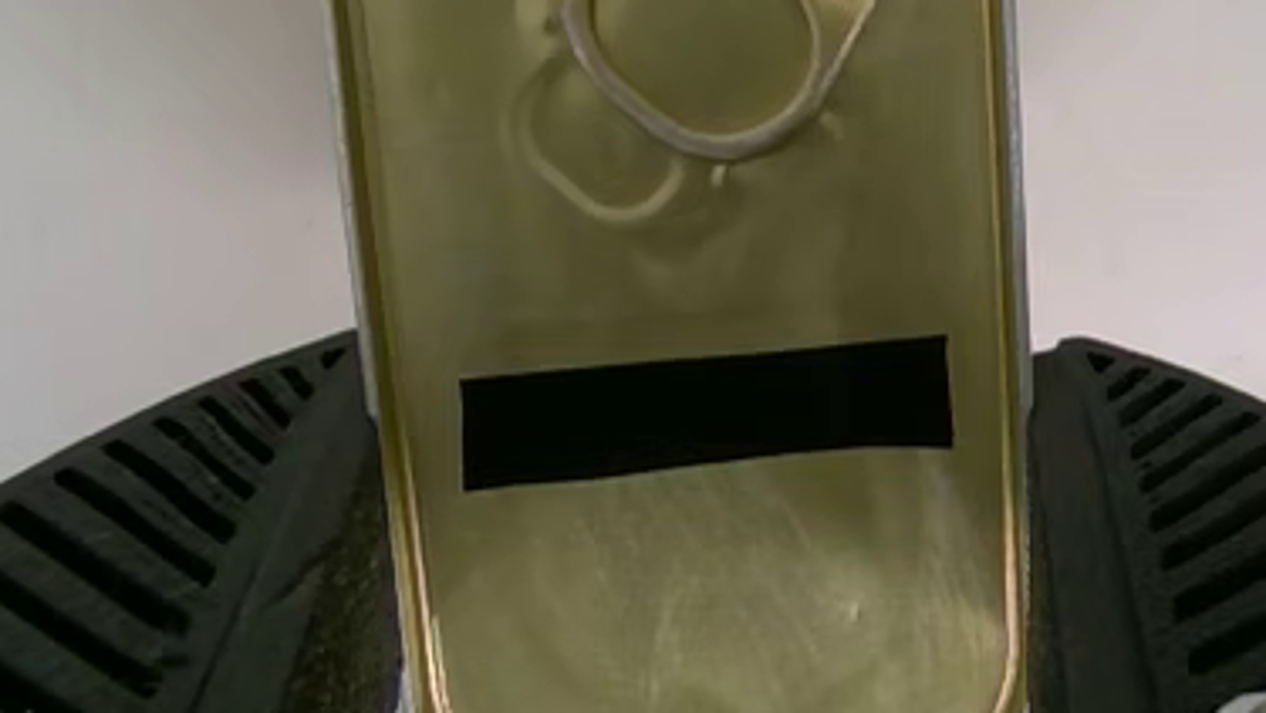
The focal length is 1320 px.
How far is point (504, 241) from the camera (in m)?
0.111
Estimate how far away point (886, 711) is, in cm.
11.6
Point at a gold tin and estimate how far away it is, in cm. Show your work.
Location: (693, 238)
Opposite edges: (363, 308), (1019, 258)
Size in pixels = √((1019 − 363)² + (308 − 258)²) = 658 px
True size ≈ 5.6 cm
Distance from the camera = focal length × true size / size in pixels = 1320 × 5.6 / 658 = 11.2 cm
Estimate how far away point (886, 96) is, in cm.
11.1
